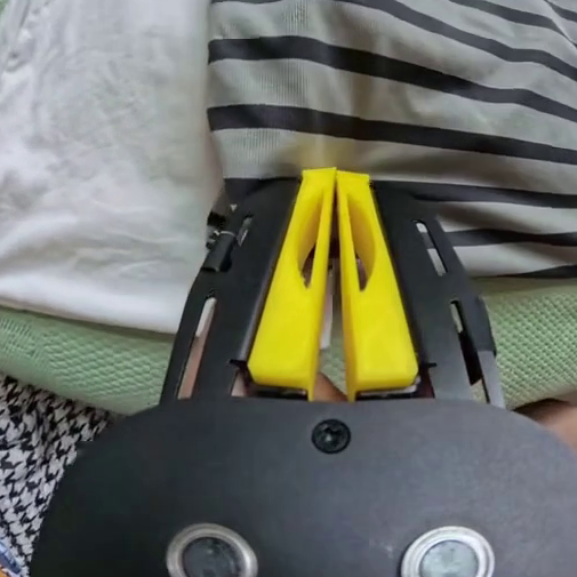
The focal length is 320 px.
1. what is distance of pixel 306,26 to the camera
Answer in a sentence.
The range from the camera to pixel 306,26 is 11.6 centimetres.
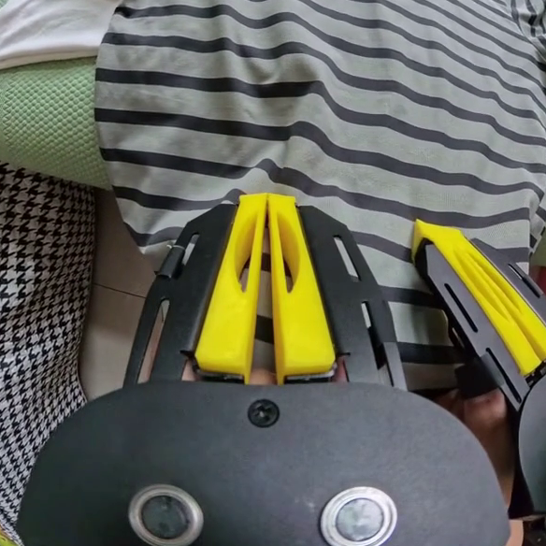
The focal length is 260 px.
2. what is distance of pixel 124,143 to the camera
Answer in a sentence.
The range from the camera to pixel 124,143 is 16.9 centimetres.
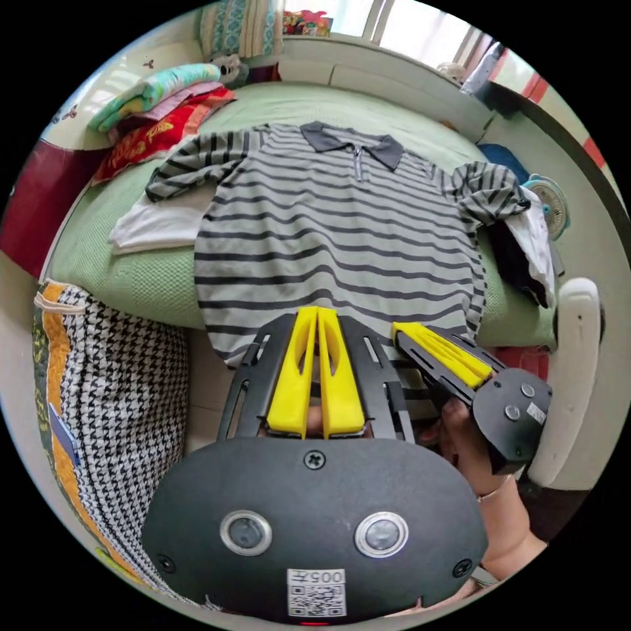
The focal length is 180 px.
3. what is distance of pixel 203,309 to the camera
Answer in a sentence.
The range from the camera to pixel 203,309 is 22.6 centimetres.
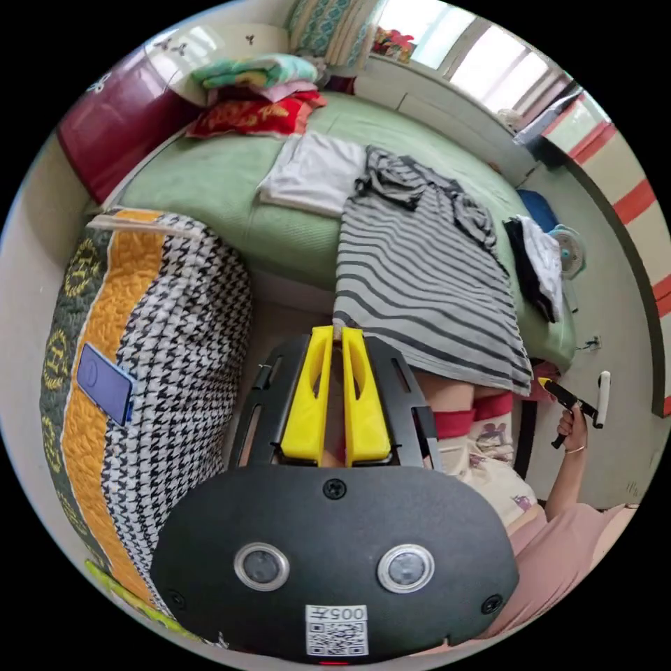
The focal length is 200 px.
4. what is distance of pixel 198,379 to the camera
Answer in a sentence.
The range from the camera to pixel 198,379 is 33.9 centimetres.
